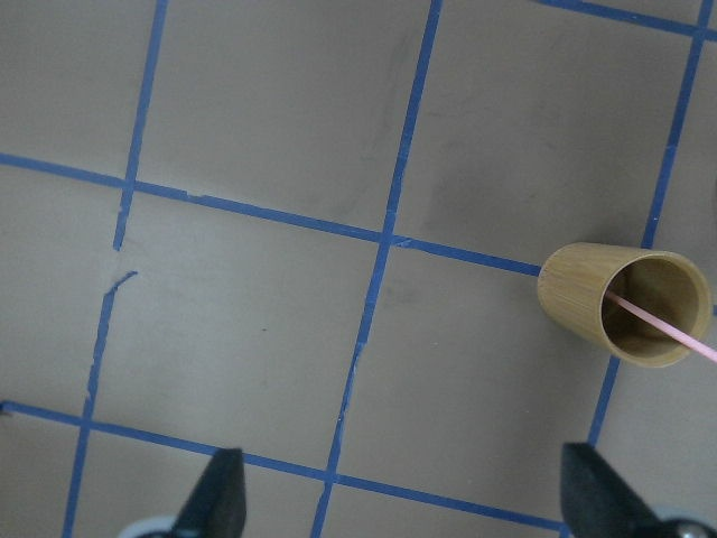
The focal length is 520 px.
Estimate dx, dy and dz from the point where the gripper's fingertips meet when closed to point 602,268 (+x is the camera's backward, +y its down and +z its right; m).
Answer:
(-0.217, -0.058, 0.162)

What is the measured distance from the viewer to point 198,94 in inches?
18.68

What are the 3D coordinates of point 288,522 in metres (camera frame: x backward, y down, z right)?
(-0.512, 0.255, -0.076)

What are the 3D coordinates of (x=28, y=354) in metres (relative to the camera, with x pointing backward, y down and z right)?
(-0.502, 0.087, -0.328)

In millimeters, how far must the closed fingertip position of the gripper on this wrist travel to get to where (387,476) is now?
376

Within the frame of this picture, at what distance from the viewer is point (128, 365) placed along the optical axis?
50.1 centimetres

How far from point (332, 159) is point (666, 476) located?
443 mm

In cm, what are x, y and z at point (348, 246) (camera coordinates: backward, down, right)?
(-48.5, -1.8, -1.5)

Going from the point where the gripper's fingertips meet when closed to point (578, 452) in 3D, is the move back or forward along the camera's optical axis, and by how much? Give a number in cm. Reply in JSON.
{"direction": "back", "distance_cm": 2.2}

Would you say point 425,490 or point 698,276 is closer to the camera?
point 698,276

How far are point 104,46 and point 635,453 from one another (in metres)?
0.630

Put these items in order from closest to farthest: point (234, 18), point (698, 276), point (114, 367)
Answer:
point (698, 276) < point (234, 18) < point (114, 367)

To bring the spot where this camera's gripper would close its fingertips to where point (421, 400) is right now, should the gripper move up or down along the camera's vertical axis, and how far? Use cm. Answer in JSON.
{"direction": "down", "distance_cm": 7.0}

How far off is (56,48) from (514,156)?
1.418 ft

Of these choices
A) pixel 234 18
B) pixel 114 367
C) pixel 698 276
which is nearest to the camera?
pixel 698 276

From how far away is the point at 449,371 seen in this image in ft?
1.621

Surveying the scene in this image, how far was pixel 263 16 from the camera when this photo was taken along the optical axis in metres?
0.467

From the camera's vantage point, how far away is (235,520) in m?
0.135

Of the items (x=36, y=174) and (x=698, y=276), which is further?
(x=36, y=174)

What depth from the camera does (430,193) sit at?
1.570 feet

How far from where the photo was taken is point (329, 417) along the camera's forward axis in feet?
1.644

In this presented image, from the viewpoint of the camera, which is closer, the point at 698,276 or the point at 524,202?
the point at 698,276

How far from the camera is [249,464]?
1.666ft

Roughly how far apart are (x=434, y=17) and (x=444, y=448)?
40.2cm

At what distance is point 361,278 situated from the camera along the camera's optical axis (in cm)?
48.7

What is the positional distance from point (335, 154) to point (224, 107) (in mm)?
110

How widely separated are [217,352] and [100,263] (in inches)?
5.49
